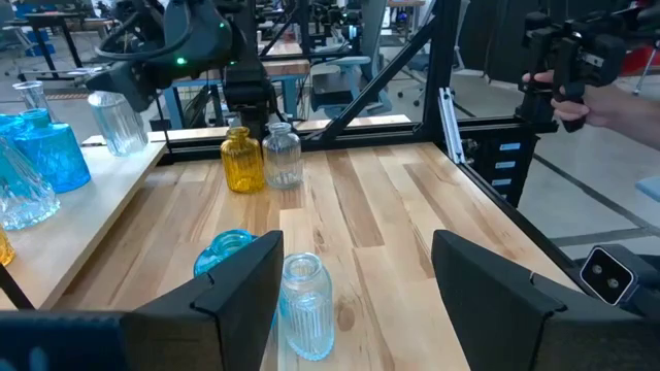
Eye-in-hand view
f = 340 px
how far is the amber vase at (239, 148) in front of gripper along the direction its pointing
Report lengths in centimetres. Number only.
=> 40.9
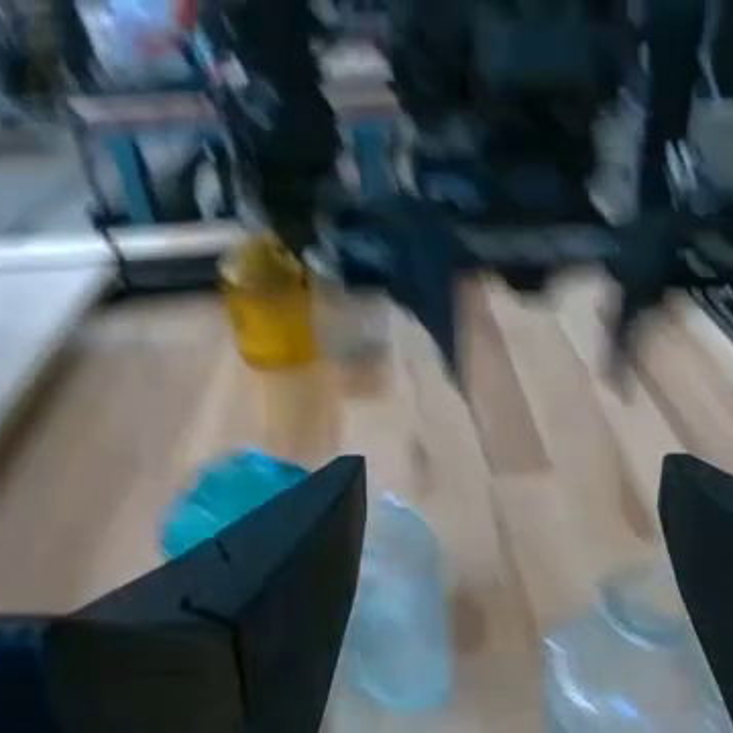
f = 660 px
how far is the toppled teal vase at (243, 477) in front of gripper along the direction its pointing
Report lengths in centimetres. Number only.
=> 15.1
